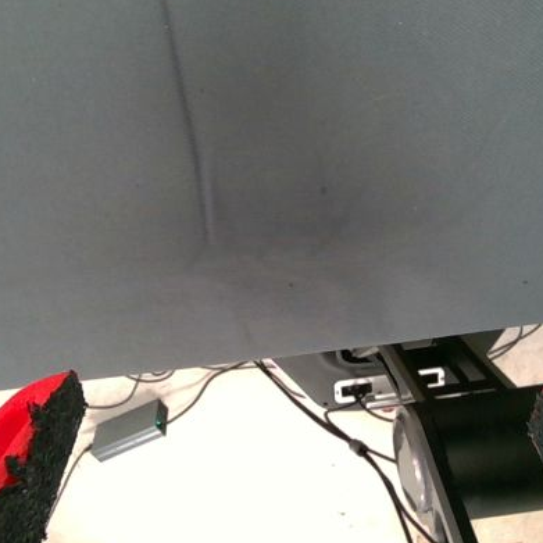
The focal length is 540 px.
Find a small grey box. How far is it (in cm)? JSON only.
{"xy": [128, 429], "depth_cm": 142.0}
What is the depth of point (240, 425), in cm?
153.1
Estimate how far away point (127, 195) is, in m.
0.208
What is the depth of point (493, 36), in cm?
18.6
